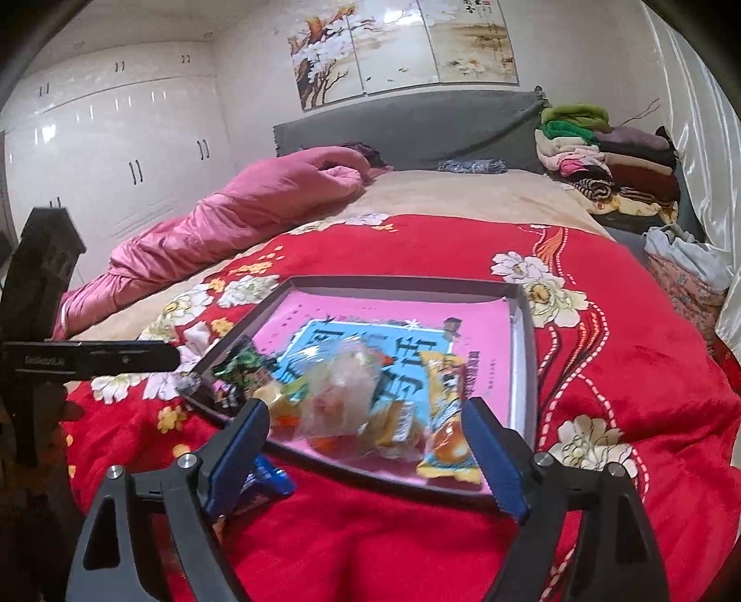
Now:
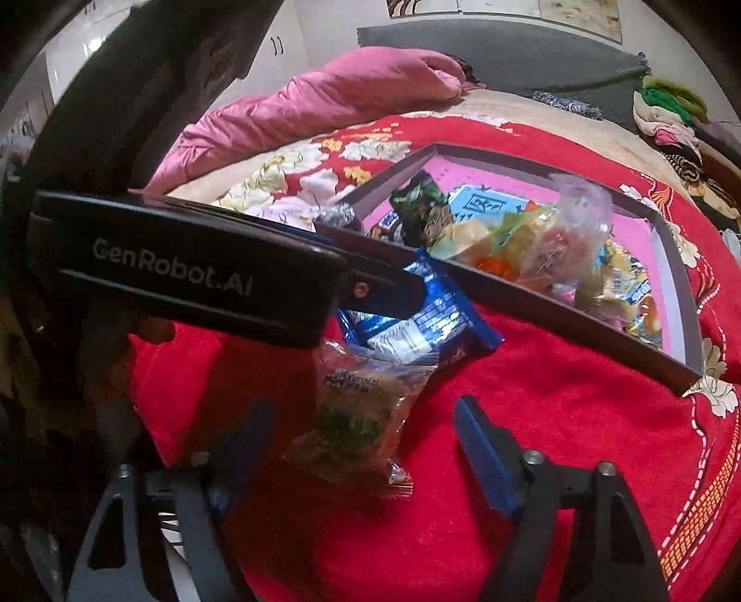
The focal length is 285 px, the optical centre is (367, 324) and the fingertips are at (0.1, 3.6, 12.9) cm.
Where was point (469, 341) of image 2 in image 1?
[264, 491]
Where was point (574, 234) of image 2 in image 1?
[331, 394]
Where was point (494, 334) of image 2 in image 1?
[289, 482]
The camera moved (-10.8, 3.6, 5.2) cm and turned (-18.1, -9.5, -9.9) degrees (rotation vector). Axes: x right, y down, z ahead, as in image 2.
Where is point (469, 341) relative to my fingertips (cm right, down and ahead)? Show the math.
In image 1: (264, 491)
Lens distortion: too large to triangulate
Depth by eye ≈ 14.6 cm
Right of the camera ≈ 5.5 cm
Down from the camera ≈ 1.0 cm
From the fingertips = (right, down, depth) - fingertips = (5.5, 1.0, 14.6) - (0.1, 3.6, 12.9) = (5.4, -2.6, 1.7) cm
Would the fingertips close on that exact spot? no
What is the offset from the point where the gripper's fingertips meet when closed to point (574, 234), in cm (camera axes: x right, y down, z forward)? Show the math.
In image 1: (331, 394)
Lens distortion: too large to triangulate
Depth by eye ≈ 11.2 cm
Right of the camera ≈ 10.6 cm
Down from the camera ≈ -4.6 cm
From the fingertips = (right, down, depth) - fingertips = (10.6, -4.6, 11.2) - (0.1, 3.6, 12.9) = (10.5, -8.2, -1.7) cm
Would the fingertips close on that exact spot? no
